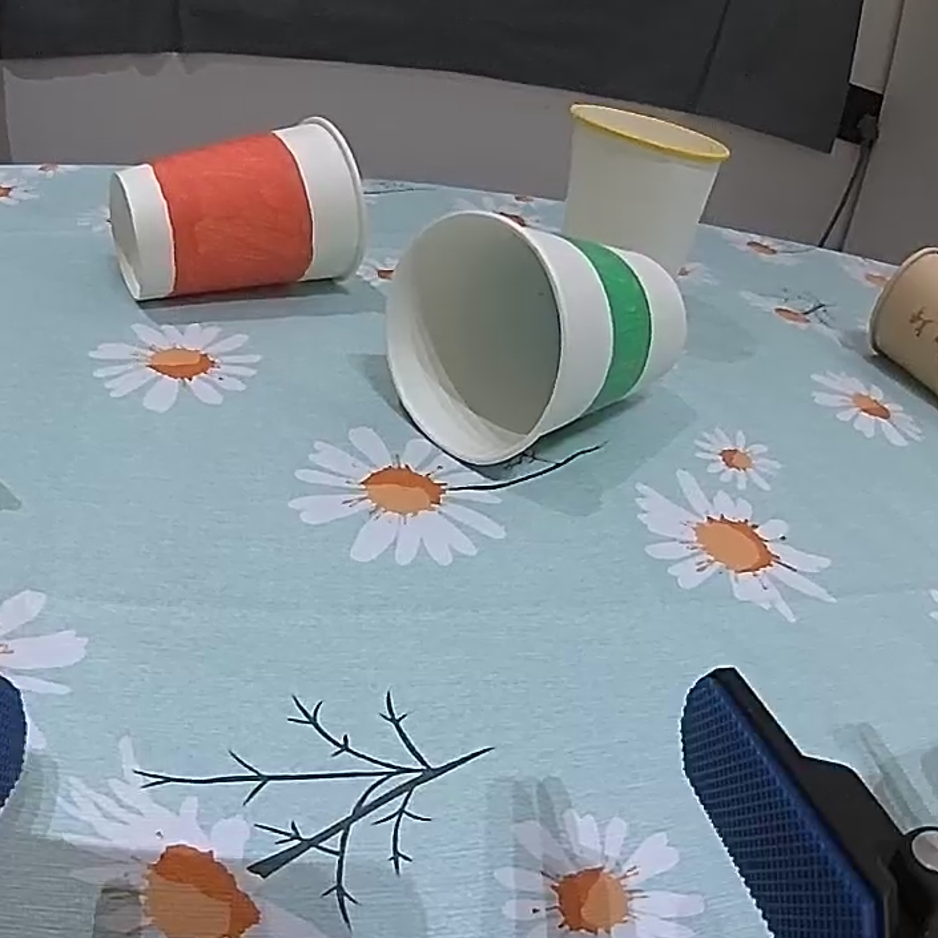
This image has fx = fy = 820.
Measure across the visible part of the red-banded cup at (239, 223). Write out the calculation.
Actual size ≈ 6.2 cm
Edges: (223, 142), (253, 292)
Size in the image = √((253 - 223)² + (292 - 142)²) = 153 px
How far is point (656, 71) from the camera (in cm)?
93.1
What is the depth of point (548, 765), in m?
0.16
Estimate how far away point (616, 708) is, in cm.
17.7
